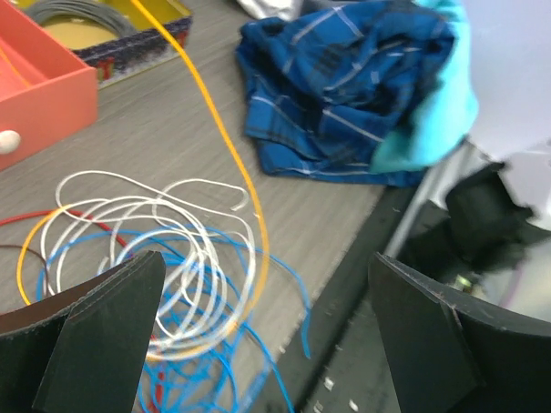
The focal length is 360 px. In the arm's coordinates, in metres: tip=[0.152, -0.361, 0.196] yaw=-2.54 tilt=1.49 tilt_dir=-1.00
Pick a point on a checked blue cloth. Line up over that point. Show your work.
Checked blue cloth: pixel (334, 75)
Where the gripper would land: (194, 355)
Offset right in the picture ≈ 0.105 m
Offset up in the picture ≈ 0.291 m
Picture right, in the arm's axes = (cos(yaw), sin(yaw)) = (cos(-2.54), sin(-2.54)) = (-0.824, -0.566)
Picture up, in the arm's axes = (-sin(yaw), cos(yaw)) = (0.566, -0.824)
Move = offset right * picture right + offset up * picture up = 0.105 * (-0.824, -0.566) + 0.291 * (0.566, -0.824) = (0.078, -0.299) m
Goal = tip + move = (0.152, -0.361) + (0.078, -0.299) = (0.230, -0.660) m
Distance to move = sqrt(0.078^2 + (-0.299)^2) = 0.309 m
Lined up already (within 0.02 m)? 0.309 >= 0.02, so no
